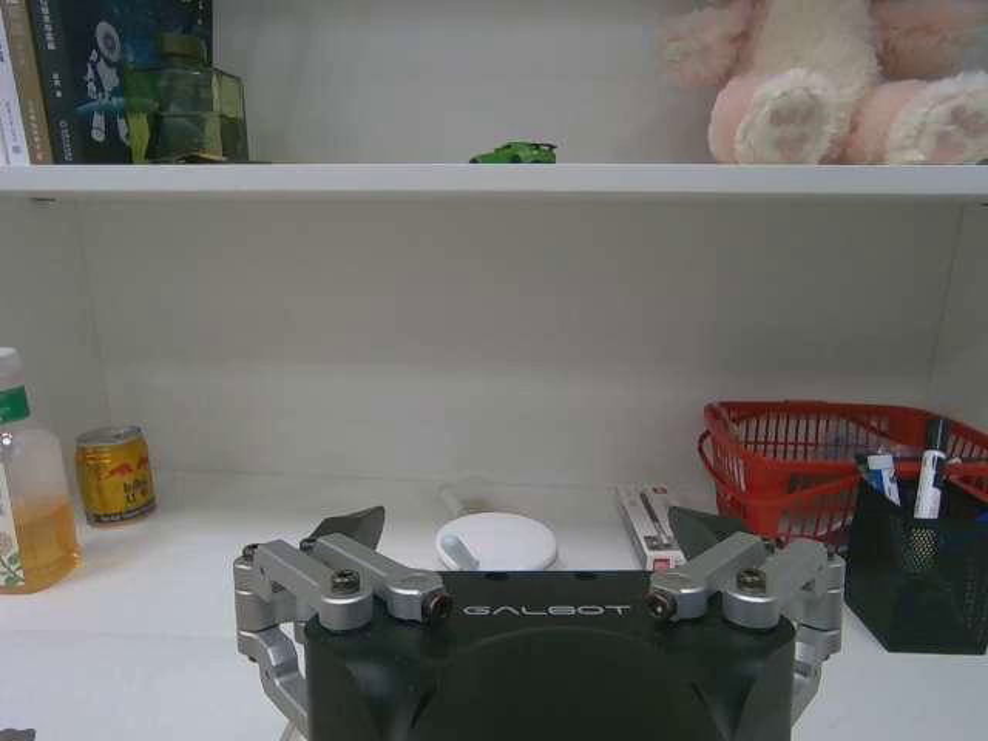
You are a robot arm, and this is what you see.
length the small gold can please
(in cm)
That's around 9.7 centimeters.
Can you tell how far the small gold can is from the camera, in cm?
I'd say 60.8 centimeters.
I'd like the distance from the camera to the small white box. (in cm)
It's roughly 63.2 centimeters from the lens.
